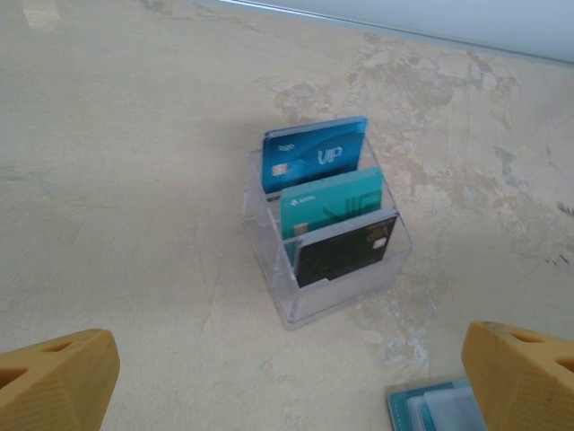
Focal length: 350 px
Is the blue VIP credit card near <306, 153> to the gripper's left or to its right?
In the photo, the blue VIP credit card near <306, 153> is found to the right of the gripper.

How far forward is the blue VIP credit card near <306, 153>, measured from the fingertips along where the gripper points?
The remaining forward travel before the fingers are even with the blue VIP credit card near <306, 153> is 18.1cm.

